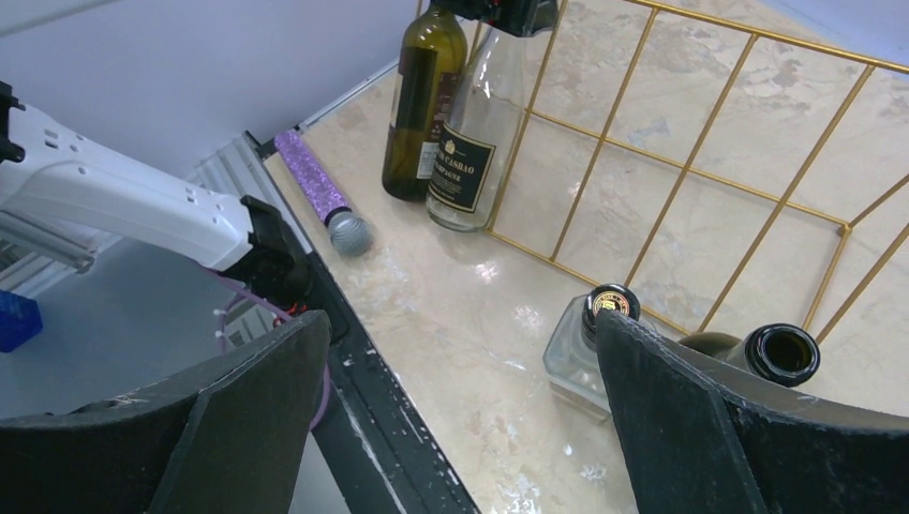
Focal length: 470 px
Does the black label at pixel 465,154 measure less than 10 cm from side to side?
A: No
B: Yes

B: Yes

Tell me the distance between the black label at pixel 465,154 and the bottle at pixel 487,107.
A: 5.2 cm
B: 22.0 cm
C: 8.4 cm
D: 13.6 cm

A: 5.2 cm

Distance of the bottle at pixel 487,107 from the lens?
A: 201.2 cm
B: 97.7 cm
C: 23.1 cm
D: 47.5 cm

D: 47.5 cm

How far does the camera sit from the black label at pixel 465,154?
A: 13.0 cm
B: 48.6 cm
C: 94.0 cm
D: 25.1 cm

B: 48.6 cm

